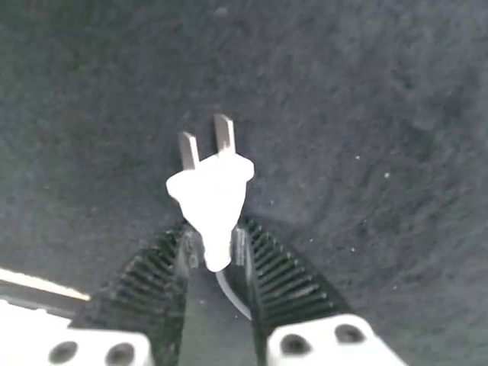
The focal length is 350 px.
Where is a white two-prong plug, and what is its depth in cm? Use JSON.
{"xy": [210, 191], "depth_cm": 10.4}
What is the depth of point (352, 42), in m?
0.090
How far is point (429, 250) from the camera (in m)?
0.119
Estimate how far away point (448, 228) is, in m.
0.115
